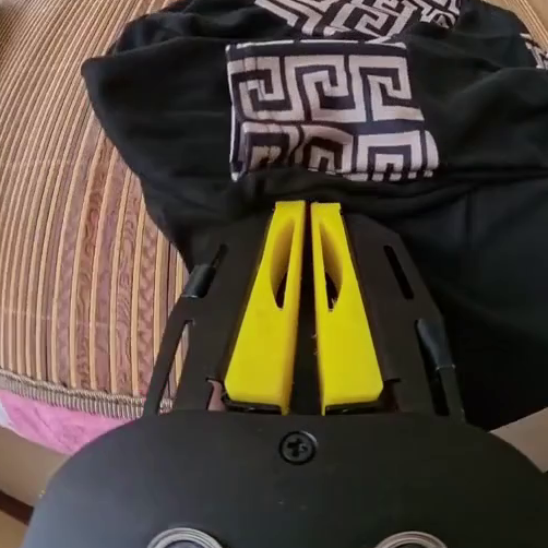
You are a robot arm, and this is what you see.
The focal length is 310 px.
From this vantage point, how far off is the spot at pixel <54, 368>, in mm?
163 millimetres
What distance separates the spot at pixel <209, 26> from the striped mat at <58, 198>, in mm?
158 millimetres
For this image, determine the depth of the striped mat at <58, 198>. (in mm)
175 millimetres
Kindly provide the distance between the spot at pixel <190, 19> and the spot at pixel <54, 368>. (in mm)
249 millimetres
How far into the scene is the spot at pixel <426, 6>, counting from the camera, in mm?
194 millimetres
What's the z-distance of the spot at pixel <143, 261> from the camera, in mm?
173 millimetres
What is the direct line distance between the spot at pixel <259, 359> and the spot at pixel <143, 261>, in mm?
126 millimetres
